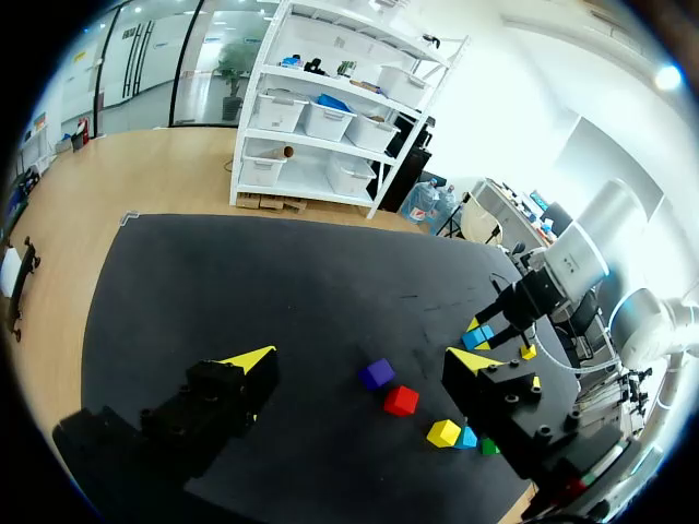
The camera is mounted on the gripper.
1. Guess how far the surface at 237,306 is from the lens. In cm, please.
27.0 centimetres
2. depth from camera for the surface at 430,308
In cm, please.
41.8 centimetres
3. Quick check: how far is the surface at 498,278 from the surface at 493,310? In cm, please.
34.9 centimetres
